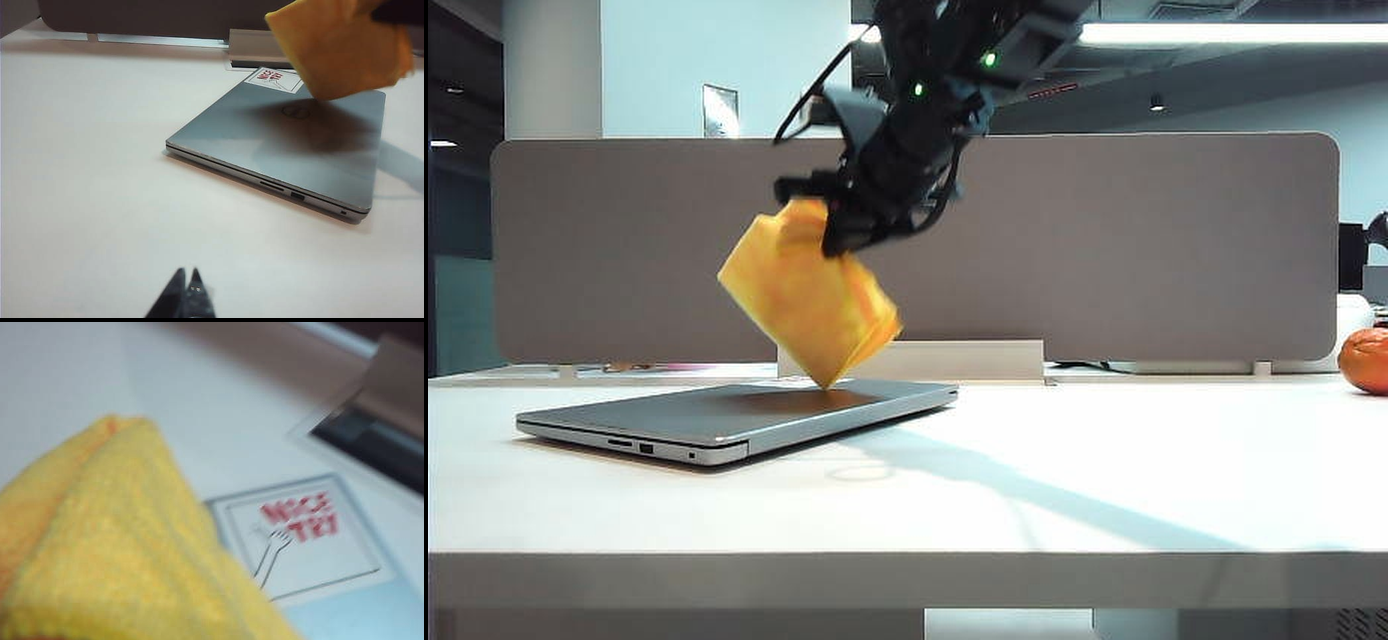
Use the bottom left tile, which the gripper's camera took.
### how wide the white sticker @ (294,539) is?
about 8.8 cm

